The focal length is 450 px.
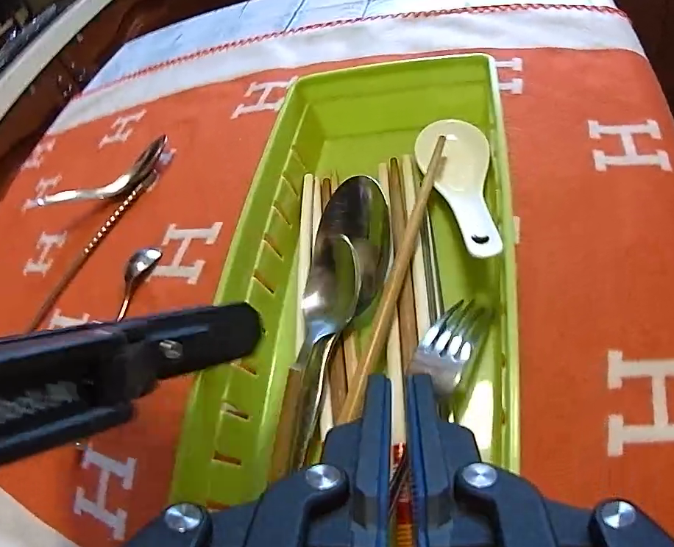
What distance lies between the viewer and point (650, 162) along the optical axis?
0.655ft

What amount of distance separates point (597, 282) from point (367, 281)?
0.10 m

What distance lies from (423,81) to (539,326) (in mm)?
150

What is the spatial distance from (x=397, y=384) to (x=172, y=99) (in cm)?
35.9

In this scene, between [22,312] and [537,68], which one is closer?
[537,68]

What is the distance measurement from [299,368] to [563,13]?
0.35m

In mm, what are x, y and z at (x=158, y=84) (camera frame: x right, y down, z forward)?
(-199, -201, 433)

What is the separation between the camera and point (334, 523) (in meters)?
0.07

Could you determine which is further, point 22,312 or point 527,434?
point 22,312

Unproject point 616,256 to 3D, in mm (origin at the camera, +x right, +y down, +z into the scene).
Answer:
(129, -8, 181)

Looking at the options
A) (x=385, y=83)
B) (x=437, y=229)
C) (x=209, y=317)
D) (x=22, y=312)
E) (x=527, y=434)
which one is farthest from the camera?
(x=22, y=312)

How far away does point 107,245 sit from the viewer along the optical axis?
0.31 meters

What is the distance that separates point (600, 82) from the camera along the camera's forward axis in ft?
0.80

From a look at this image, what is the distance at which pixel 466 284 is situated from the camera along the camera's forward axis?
197 mm

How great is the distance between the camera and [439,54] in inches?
12.04

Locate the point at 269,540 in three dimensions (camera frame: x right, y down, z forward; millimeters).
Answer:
(-12, 43, 64)

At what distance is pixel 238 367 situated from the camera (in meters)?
0.19

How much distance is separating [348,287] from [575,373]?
10.1 centimetres

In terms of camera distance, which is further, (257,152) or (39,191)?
(39,191)

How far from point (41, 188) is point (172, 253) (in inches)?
10.64

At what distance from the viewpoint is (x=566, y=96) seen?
24.5cm

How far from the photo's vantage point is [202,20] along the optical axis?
523 mm

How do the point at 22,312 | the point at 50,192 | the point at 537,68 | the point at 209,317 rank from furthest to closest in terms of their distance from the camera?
the point at 50,192 > the point at 22,312 > the point at 537,68 > the point at 209,317
